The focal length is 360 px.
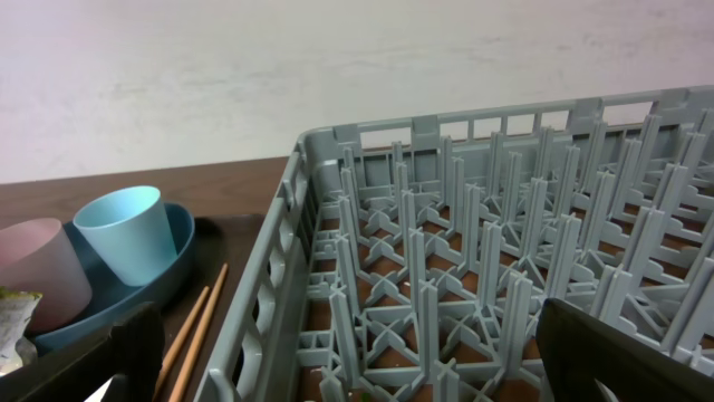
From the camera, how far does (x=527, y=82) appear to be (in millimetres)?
537

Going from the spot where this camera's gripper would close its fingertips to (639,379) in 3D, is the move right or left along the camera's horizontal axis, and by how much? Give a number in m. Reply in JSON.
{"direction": "right", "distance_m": 0.050}

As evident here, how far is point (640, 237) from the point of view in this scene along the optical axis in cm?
27.7

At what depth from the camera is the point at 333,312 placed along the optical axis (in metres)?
0.239

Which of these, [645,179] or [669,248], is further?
[645,179]

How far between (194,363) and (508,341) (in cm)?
23.9

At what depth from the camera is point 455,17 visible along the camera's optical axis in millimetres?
501

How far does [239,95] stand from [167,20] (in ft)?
0.459

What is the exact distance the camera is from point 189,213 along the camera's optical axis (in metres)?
0.402

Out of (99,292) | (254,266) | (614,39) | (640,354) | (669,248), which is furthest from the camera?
(614,39)

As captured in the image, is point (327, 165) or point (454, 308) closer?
point (454, 308)

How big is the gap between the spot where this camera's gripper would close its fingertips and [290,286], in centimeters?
20.0

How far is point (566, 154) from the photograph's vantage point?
0.368 m

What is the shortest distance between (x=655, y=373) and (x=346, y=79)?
0.537 meters

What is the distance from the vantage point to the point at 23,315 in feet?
0.854

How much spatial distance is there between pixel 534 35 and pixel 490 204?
27.0 centimetres

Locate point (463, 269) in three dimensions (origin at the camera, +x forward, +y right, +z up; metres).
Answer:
(0.335, 0.102, -0.065)

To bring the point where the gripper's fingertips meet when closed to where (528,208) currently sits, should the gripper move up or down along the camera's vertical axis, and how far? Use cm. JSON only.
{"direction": "up", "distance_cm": 2.7}

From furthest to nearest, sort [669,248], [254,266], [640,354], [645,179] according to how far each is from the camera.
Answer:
[645,179] → [669,248] → [254,266] → [640,354]

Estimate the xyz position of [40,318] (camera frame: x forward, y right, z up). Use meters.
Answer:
(0.318, -0.278, -0.106)

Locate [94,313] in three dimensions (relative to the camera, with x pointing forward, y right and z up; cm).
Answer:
(34.6, -25.0, -11.0)

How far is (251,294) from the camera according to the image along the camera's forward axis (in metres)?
0.212

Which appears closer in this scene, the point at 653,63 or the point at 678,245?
the point at 678,245

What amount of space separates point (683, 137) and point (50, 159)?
3.134 ft

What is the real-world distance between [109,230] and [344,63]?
1.235 feet

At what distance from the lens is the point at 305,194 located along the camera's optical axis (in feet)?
1.220

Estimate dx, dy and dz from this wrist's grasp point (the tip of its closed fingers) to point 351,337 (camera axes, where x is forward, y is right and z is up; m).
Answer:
(0.150, -0.001, -0.059)
